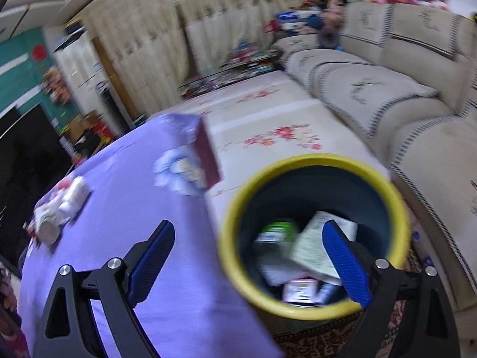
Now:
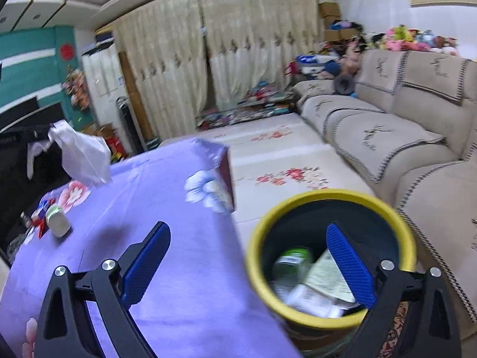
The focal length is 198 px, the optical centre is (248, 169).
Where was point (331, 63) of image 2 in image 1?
[313, 17]
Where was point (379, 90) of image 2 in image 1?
[365, 43]
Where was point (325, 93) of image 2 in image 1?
[309, 48]
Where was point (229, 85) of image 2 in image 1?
[209, 50]
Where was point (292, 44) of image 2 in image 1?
[270, 2]
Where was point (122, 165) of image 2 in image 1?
[99, 155]
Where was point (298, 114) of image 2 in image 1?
[283, 71]
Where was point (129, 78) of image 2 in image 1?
[106, 61]
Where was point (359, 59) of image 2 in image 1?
[342, 12]
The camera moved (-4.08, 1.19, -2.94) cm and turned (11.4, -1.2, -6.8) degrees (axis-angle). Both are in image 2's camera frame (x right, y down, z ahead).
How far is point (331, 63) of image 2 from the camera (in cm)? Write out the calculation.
Match in image 1: (313, 17)
Lens distortion: too large to triangulate
Depth by eye ≈ 178.7 cm
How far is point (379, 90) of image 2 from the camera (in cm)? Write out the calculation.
Match in image 1: (365, 43)
Lens distortion: too large to triangulate
Depth by eye ≈ 132.0 cm
